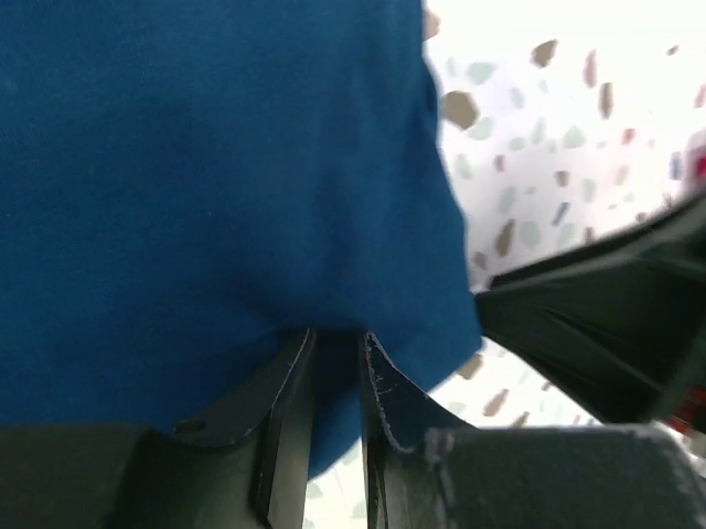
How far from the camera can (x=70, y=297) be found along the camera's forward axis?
0.109 metres

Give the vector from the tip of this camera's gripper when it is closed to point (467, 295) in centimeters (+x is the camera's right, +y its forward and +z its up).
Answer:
(5.4, 3.5, 1.3)

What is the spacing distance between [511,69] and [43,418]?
22.1 centimetres

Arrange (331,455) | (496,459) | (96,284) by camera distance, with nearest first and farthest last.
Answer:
1. (496,459)
2. (96,284)
3. (331,455)

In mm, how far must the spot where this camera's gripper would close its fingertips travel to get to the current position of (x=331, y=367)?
12

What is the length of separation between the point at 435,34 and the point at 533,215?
10.7 cm

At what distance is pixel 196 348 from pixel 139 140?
0.060 metres

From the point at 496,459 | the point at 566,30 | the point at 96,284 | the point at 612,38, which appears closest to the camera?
the point at 496,459

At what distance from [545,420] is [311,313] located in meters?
0.208

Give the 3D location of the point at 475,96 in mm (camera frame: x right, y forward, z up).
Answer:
(52, 192, 77)

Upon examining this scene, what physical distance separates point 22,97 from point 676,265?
0.178m

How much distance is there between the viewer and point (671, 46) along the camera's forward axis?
0.870 ft

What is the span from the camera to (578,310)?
0.157 metres

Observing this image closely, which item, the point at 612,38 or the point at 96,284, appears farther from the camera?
the point at 612,38

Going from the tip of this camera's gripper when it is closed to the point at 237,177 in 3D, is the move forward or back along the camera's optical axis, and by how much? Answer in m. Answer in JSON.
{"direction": "back", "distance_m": 0.024}

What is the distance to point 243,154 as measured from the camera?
0.124 meters

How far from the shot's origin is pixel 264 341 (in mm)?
139

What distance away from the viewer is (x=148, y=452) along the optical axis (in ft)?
0.110

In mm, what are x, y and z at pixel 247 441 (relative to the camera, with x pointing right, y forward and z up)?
(-16, 61, -25)

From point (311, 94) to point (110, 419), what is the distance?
11.1 cm

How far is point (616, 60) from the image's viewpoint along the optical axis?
0.240 meters

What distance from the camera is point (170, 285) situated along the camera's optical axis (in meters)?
0.121

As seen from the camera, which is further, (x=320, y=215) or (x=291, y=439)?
(x=320, y=215)

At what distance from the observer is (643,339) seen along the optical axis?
143mm

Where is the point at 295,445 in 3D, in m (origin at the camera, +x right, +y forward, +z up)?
(-0.014, 0.091, -0.038)

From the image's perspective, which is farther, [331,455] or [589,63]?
[589,63]

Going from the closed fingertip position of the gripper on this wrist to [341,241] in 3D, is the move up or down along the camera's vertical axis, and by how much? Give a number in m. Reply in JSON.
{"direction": "up", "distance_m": 0.033}
